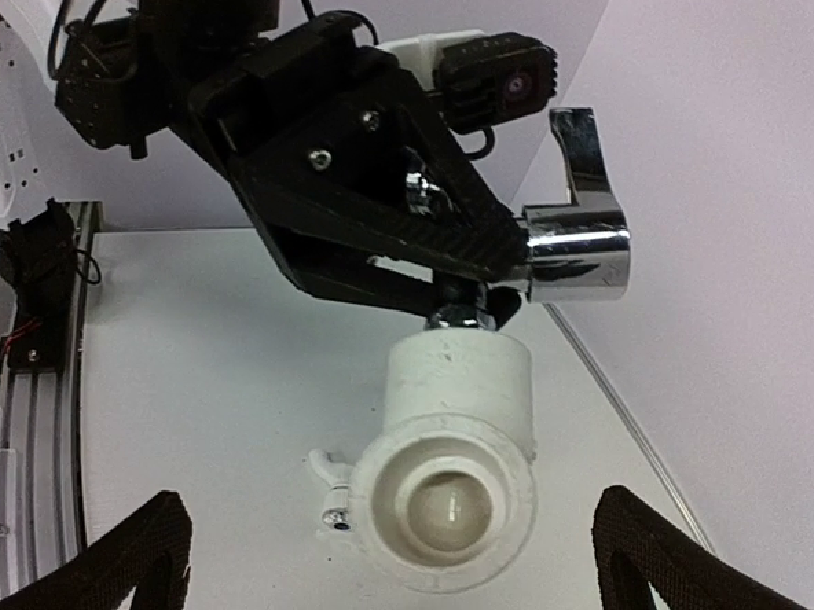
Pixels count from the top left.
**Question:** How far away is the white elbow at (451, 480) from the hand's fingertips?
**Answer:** 1.5cm

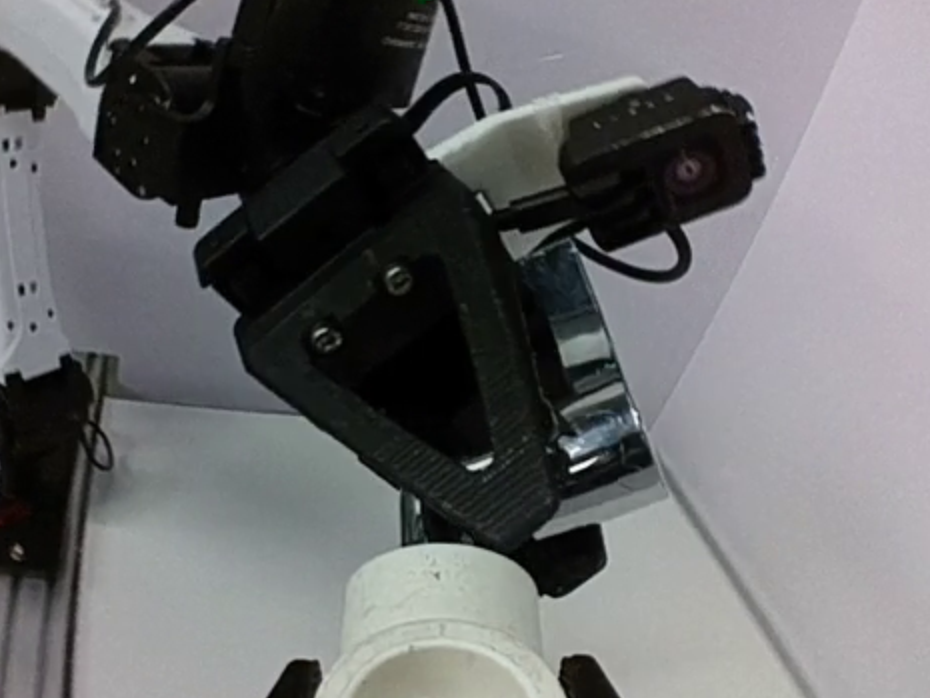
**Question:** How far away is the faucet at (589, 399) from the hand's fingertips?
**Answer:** 6.1cm

